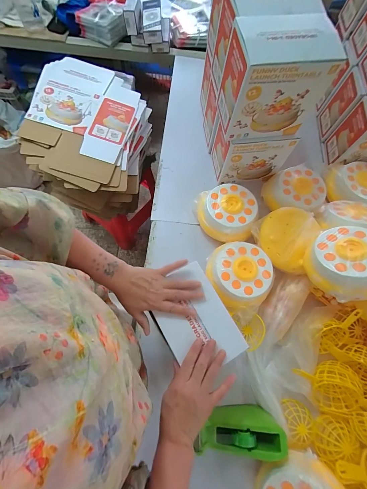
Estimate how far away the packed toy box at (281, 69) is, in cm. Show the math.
Edge pixels: (225, 62), (344, 62)
True size ~ 26.9 cm
Size in the image = 344 - 225 = 119 px
Focal length ~ 230 px
Depth = focal length * true size / size in the image = 230 * 26.9 / 119 = 52.0 cm
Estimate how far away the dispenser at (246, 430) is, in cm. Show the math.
Edge pixels: (195, 440), (288, 450)
True size ~ 20.9 cm
Size in the image = sqrt((288 - 195)**2 + (450 - 440)**2) = 94 px
Depth = focal length * true size / size in the image = 230 * 20.9 / 94 = 51.1 cm
